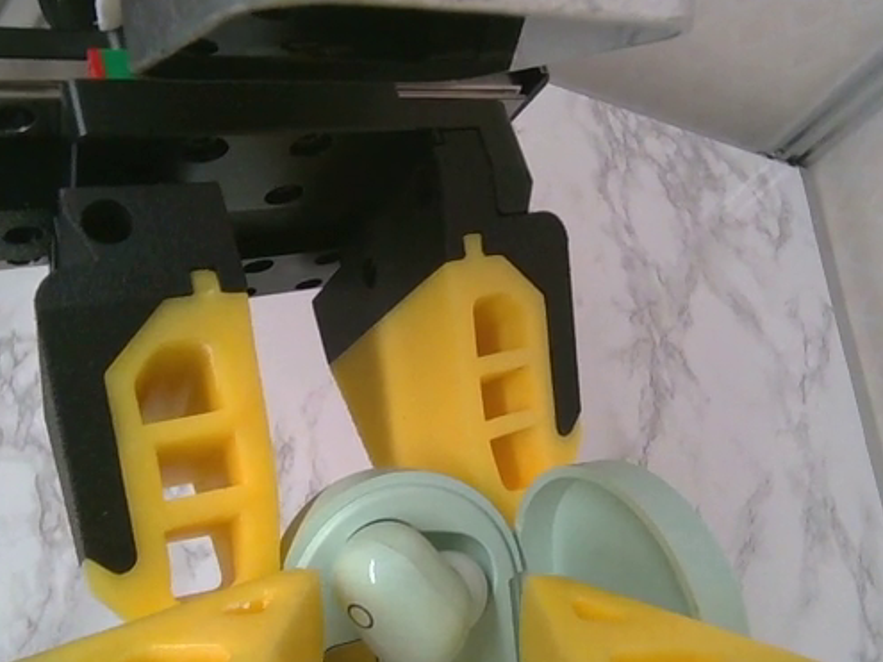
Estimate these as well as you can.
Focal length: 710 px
Does the pale green earbud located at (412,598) have a width larger than 1.3 inches? Reply YES or NO.
NO

Which way must the pale green earbud move to reach the lid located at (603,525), left or right?
Right

